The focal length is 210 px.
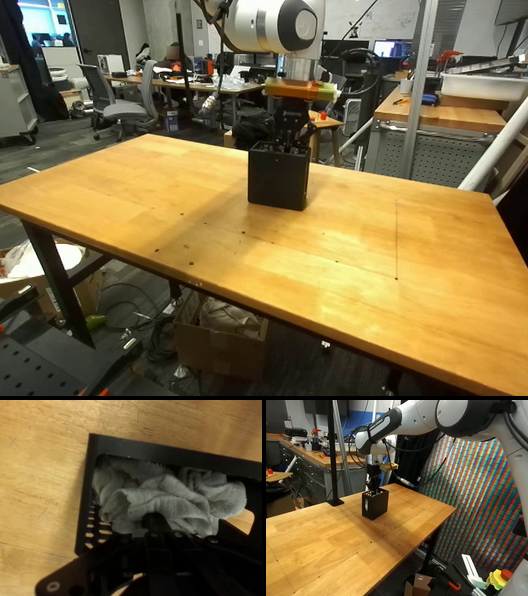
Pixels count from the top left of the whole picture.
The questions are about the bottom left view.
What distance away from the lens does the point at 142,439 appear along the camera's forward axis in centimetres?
25.3

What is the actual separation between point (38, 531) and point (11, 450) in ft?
0.341

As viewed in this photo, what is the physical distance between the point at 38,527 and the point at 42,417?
134 mm

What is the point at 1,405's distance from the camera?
22.3cm

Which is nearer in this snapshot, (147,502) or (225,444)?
(147,502)

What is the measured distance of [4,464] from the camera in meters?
0.238

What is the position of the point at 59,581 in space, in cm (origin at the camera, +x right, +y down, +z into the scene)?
(-3.0, 3.5, 8.6)

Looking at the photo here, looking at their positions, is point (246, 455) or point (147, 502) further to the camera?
point (246, 455)

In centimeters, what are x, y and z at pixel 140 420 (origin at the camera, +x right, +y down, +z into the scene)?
(1.1, -9.0, 24.7)

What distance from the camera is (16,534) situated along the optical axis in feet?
0.853

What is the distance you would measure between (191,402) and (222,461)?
0.448ft

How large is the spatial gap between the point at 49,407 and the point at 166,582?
226mm

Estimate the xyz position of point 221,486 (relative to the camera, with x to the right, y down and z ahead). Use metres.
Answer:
(0.072, -0.009, 0.176)

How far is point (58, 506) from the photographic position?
0.259 meters

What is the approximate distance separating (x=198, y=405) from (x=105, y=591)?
23.1 cm

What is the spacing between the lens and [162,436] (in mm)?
255

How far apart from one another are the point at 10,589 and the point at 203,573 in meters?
0.286

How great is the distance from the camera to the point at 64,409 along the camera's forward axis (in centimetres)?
23.3

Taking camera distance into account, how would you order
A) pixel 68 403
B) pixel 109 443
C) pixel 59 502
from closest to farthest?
1. pixel 109 443
2. pixel 68 403
3. pixel 59 502

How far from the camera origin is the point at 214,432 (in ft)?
0.862

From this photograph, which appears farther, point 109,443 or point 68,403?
point 68,403

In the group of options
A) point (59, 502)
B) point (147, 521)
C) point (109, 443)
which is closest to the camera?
point (109, 443)

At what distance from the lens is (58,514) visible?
0.262 meters
